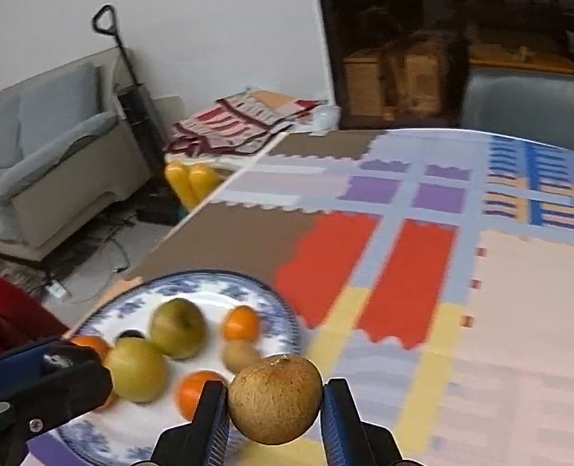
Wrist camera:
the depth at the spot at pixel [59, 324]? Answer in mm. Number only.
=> 534
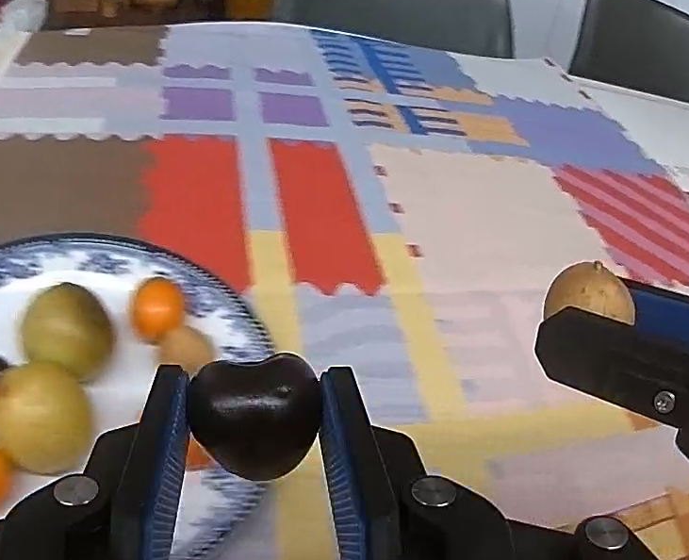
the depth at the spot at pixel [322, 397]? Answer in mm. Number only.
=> 122
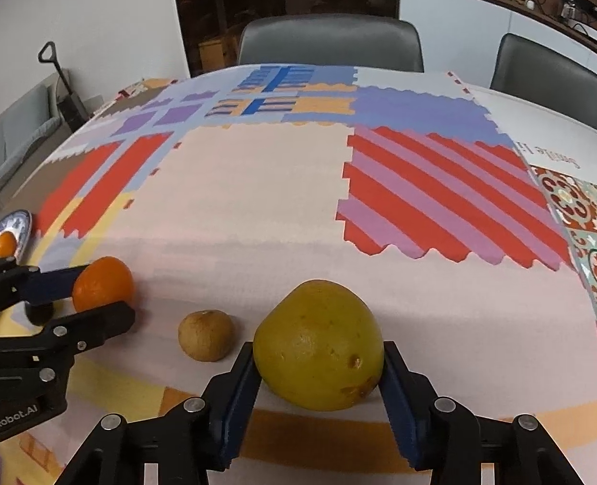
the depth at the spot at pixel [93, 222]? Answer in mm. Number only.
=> 229
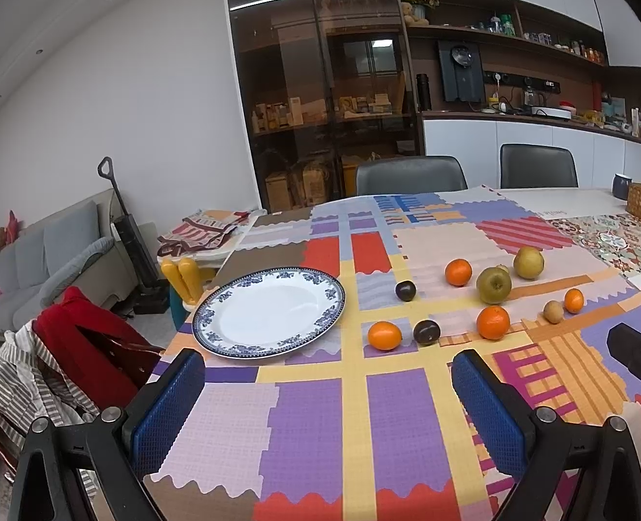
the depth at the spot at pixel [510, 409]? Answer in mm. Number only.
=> 65
